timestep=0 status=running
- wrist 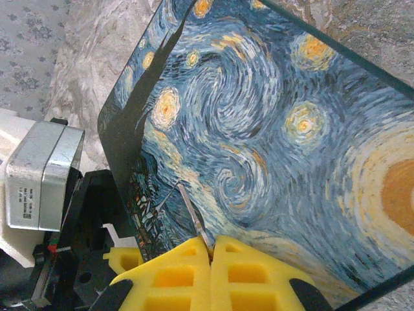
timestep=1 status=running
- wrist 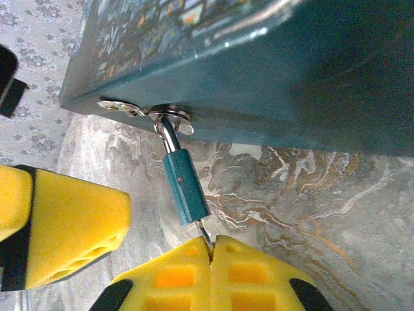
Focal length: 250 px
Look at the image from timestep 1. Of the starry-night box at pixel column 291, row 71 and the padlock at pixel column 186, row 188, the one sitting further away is the padlock.
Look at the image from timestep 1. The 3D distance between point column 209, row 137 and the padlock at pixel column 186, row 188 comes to 2.0 inches.
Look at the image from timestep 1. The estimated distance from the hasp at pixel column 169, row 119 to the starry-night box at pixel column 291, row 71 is 2.2 inches.
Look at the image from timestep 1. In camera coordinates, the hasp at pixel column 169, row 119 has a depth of 3.7 inches.
